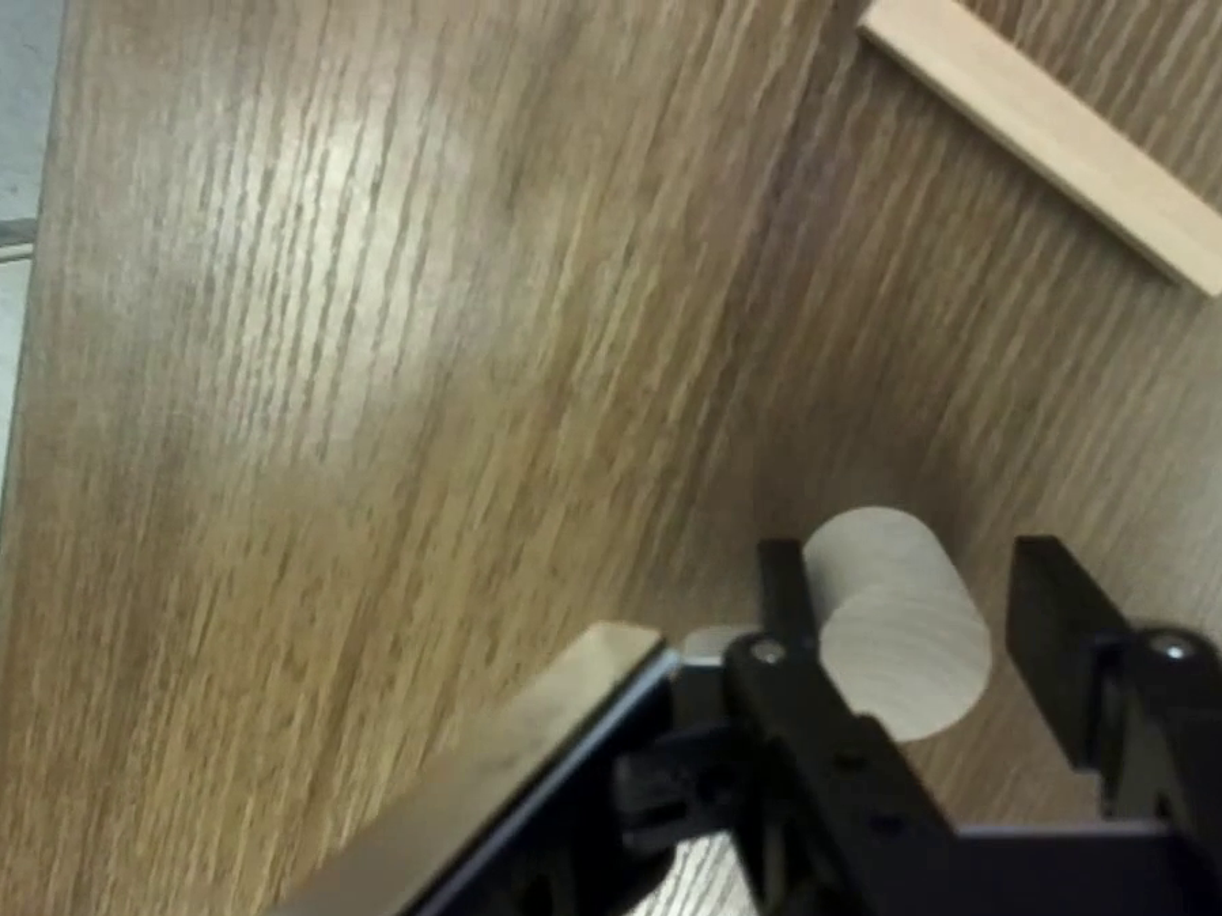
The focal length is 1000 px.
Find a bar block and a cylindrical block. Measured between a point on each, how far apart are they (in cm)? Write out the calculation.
Bar block: at (1067, 143), depth ~ 14.9 cm
Cylindrical block: at (907, 662), depth ~ 16.0 cm
Difference across the image ~ 8.3 cm
Depth difference = 16.0 - 14.9 = 1.1 cm
Straight-line distance = sqrt(difference across the image**2 + depth difference**2) = sqrt(8.3**2 + 1.1**2) = 8.4 cm
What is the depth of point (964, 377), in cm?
17.8
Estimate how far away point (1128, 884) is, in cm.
8.6
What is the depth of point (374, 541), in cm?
18.5
